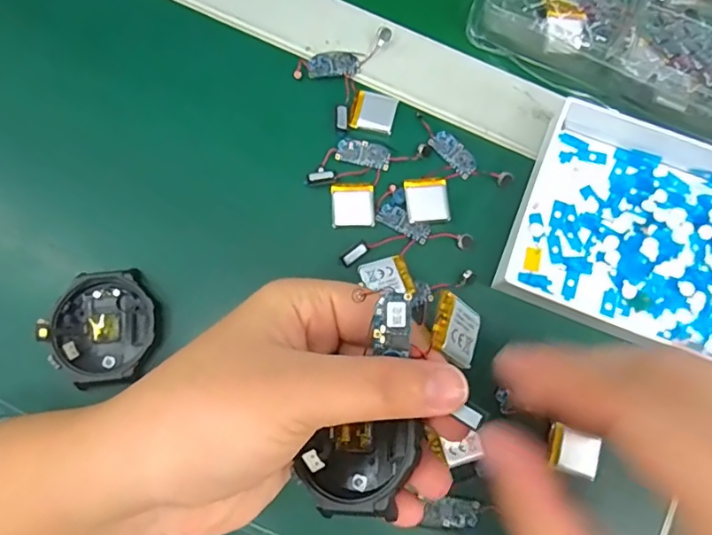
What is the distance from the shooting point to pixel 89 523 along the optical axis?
160 millimetres

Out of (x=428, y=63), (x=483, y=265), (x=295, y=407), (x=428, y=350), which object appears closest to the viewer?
(x=295, y=407)

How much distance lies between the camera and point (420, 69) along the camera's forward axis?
0.288m

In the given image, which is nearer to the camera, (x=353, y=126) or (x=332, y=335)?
(x=332, y=335)

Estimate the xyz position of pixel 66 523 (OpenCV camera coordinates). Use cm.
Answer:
(-8.7, 7.7, 15.9)

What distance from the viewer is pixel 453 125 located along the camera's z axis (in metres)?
0.281

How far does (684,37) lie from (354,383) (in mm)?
271

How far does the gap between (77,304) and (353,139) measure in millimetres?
158

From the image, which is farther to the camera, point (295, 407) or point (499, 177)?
point (499, 177)

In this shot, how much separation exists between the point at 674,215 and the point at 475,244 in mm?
101

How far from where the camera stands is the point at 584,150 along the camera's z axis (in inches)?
10.85

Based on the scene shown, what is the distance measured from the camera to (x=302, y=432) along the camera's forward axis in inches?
6.19

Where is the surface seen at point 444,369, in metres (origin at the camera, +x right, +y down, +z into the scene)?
(0.028, 0.032, 0.167)

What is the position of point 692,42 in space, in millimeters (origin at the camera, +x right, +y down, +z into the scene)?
(182, -122, 287)

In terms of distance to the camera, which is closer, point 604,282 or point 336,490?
point 336,490

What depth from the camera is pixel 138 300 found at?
0.258 meters

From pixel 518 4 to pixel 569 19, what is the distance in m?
0.028

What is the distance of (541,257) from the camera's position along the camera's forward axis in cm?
26.5

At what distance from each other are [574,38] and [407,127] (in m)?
0.102

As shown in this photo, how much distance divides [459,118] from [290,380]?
184mm

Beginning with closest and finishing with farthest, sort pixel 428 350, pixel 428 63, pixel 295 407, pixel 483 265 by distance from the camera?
pixel 295 407 < pixel 428 350 < pixel 483 265 < pixel 428 63

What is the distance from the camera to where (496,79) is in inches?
11.34

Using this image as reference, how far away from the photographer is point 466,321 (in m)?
0.192
